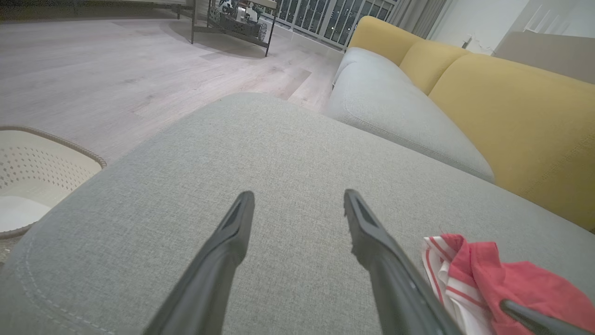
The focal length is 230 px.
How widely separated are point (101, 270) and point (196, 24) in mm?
2648

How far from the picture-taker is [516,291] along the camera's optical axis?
193 mm

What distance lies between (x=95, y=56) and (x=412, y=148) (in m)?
1.608

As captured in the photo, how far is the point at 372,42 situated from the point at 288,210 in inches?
103.55

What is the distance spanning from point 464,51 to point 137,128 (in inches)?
72.96

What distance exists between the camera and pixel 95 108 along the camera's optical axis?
35.06 inches

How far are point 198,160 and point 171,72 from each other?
4.305 feet

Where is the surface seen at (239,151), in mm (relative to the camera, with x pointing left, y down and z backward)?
(75, -11, -299)

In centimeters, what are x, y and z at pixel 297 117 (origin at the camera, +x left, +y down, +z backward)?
(-0.3, -8.3, -44.1)

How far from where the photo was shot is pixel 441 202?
1.108 ft

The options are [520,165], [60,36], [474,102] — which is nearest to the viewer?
[520,165]

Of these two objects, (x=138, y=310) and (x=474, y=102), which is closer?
(x=138, y=310)

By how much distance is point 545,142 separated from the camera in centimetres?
62.8

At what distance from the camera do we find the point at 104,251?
171 mm

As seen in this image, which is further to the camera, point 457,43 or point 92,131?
point 457,43

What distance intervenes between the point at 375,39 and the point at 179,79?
201.3 cm

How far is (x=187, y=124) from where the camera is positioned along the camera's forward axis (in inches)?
13.27

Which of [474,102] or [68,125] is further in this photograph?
[474,102]

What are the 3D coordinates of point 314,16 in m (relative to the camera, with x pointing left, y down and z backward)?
(-0.270, -2.097, -3.265)

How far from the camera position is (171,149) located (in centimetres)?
27.9

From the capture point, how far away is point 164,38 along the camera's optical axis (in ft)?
5.536

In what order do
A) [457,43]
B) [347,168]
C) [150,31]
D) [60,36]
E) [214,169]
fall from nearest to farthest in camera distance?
[214,169] < [347,168] < [60,36] < [150,31] < [457,43]

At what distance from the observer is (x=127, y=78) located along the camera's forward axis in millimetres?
1125
